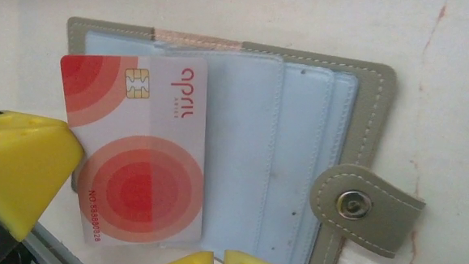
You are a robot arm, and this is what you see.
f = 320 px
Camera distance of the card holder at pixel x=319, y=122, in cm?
11.8 centimetres

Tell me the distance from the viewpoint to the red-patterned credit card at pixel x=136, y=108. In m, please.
0.125 metres

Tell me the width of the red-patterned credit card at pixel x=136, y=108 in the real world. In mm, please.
49 millimetres

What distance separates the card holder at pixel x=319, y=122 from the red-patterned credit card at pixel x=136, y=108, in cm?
7.0 centimetres

